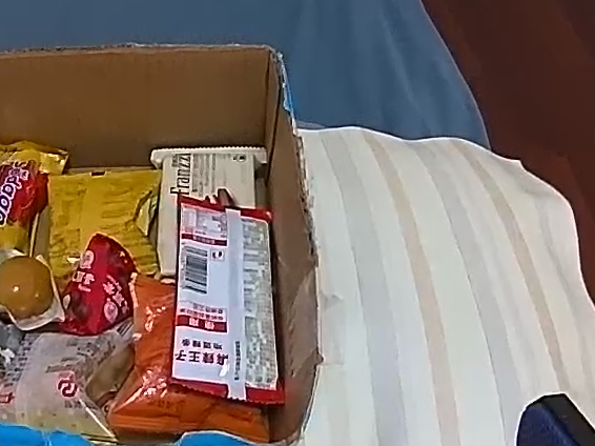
1. Which way should the blue-and-green printed box near (x=122, y=103) slide to reach the farther side edge of the photo, right or left?
Right.
2. Looking at the front of a transparency of this image, is the small red packet near (x=98, y=288) on the right or left of the red-and-white packet near (x=227, y=303)?
Left.
3. If the photo were cut vertically halfway between the red-and-white packet near (x=227, y=303) and the small red packet near (x=98, y=288), would the small red packet near (x=98, y=288) be on the right or left piece?
Left.
